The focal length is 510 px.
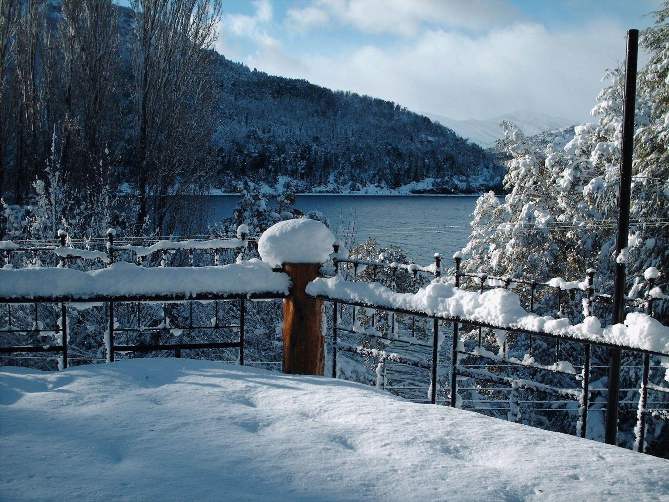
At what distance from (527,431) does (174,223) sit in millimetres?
16681

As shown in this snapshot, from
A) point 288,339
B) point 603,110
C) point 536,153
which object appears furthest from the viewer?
point 536,153

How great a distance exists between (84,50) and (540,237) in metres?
15.5

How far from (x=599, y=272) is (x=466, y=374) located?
30.9 ft

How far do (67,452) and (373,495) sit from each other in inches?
43.9

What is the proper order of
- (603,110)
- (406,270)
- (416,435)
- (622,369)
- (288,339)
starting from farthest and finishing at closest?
(603,110) > (622,369) > (406,270) > (288,339) > (416,435)

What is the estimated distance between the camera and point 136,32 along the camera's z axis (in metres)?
16.3

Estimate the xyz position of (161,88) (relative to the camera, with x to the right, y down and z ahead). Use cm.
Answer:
(-566, -530, 1653)

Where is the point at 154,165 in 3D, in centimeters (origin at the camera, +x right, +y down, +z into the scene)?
(-591, -281, 1661)

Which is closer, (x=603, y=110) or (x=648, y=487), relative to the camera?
(x=648, y=487)

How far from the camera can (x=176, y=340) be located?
1226 centimetres

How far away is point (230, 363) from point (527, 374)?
12.4 m

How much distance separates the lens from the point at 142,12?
650 inches

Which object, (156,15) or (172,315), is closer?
(172,315)

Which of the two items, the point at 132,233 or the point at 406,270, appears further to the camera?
the point at 132,233

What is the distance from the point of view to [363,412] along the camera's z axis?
2.40m

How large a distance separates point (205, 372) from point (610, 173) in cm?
1179

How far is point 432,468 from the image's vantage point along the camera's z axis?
185 cm

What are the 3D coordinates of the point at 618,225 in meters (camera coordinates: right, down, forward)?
(2.12, -0.19, 3.78)

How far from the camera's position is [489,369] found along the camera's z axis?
1436cm

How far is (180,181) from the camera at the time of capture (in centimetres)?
1741

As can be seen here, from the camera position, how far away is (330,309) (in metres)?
10.9

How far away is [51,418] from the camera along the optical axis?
2.18m
